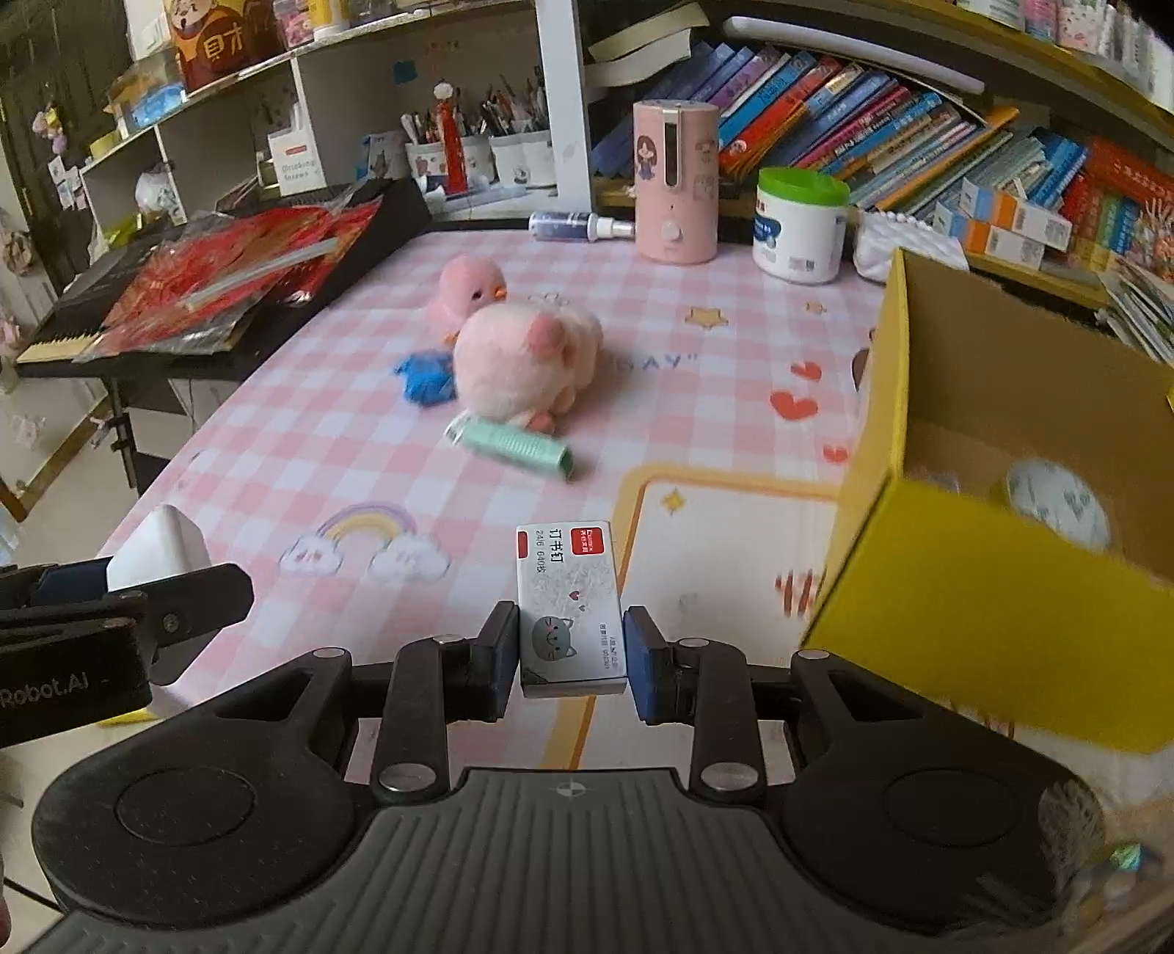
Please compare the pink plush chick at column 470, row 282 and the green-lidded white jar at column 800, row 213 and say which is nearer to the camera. The pink plush chick, by the look of it.
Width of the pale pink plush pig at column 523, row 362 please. 90 mm wide.
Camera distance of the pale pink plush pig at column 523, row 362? It's 304 mm away.
